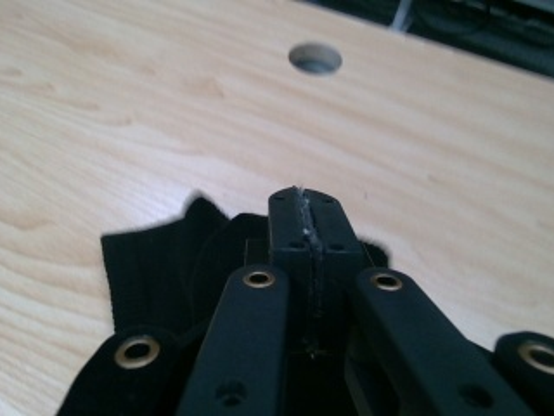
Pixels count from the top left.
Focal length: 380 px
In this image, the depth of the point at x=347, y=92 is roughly 32.2 cm.
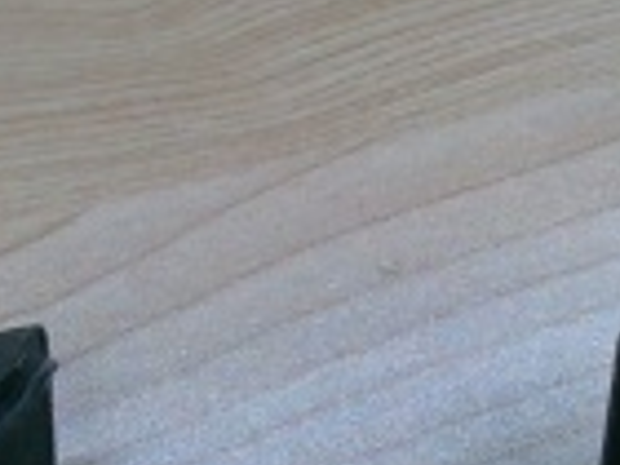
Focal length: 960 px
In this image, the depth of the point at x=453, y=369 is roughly 11.8 cm.
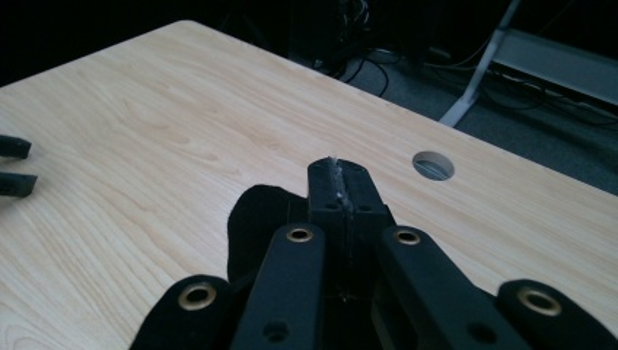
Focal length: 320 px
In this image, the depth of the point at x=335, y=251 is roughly 8.5 cm.
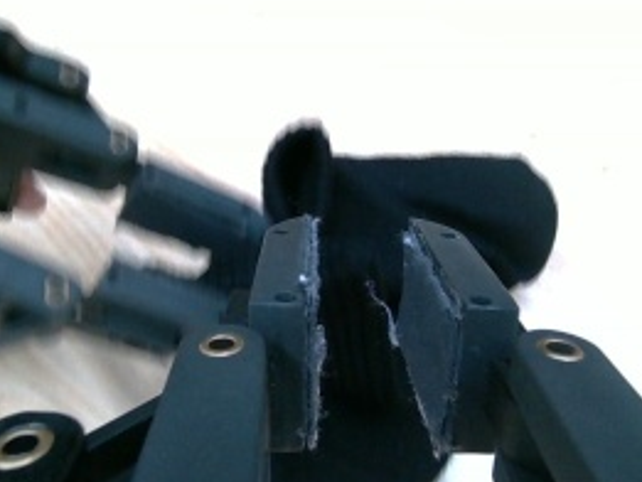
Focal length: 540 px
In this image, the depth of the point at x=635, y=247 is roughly 20.0 cm.
